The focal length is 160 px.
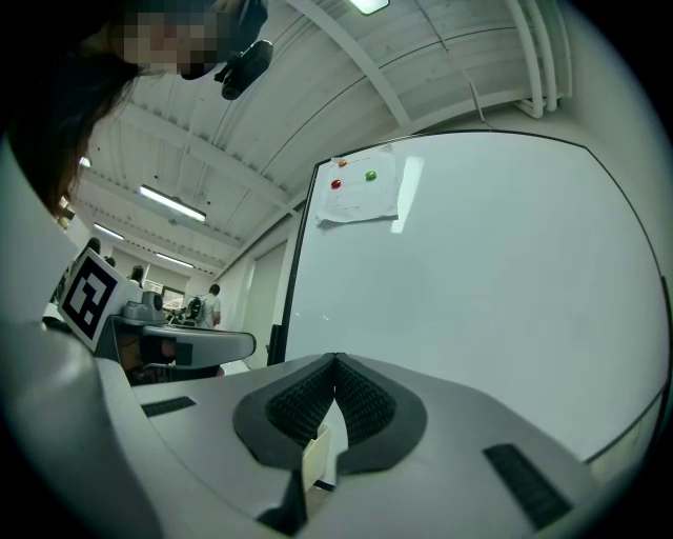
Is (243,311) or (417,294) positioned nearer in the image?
(417,294)

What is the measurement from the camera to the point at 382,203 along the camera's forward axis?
33.2cm

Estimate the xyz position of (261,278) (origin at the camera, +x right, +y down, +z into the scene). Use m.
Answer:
(-1.369, 0.093, 2.646)

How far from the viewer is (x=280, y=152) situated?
57.11 inches

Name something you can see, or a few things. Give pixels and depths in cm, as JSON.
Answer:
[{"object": "paper sheet", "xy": [360, 192], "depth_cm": 37.4}]

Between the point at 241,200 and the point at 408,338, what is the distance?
2704 mm

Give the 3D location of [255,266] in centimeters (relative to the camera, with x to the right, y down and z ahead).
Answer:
(-171.4, -13.0, 303.1)

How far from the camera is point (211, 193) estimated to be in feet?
6.094

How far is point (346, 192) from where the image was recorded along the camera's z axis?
395 millimetres

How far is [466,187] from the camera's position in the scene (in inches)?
10.33

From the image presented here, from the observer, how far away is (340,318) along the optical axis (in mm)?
277

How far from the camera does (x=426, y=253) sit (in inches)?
10.07

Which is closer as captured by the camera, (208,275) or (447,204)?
(447,204)

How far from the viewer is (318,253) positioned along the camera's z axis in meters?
0.354

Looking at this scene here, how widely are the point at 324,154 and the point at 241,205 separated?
154.5cm

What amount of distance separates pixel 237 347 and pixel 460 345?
28.1 cm

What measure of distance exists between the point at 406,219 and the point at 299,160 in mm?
1825

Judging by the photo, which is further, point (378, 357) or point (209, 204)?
point (209, 204)
